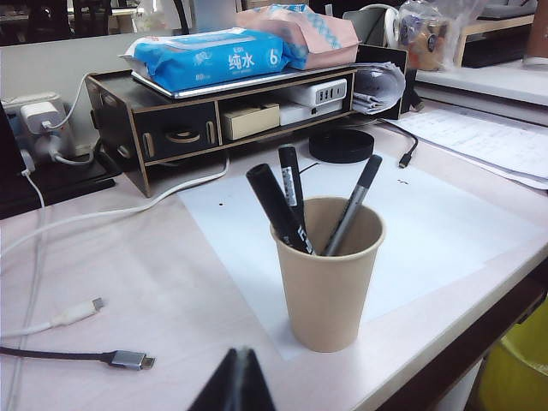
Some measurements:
Point to a marker, then give the depth in centimetres.
279,209, 23.3 cm
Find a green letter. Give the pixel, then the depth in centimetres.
No green letter in view, so I can't say.
